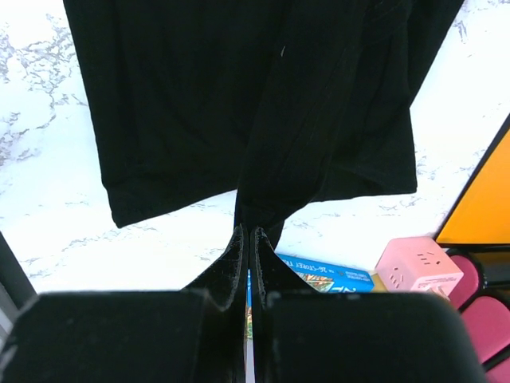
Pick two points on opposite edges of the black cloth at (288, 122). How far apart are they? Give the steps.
True size ≈ 23.1 cm
Opposite edges: (92, 122), (409, 122)
Size in pixels = 409 − 92 = 317 px
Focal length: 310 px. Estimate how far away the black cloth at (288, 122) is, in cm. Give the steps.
Distance = focal length × true size / size in pixels = 310 × 23.1 / 317 = 22.6 cm
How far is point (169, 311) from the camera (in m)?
0.033
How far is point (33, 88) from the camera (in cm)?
19.5
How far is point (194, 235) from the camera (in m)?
0.307
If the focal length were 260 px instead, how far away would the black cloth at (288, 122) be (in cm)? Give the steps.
Distance = focal length × true size / size in pixels = 260 × 23.1 / 317 = 18.9 cm
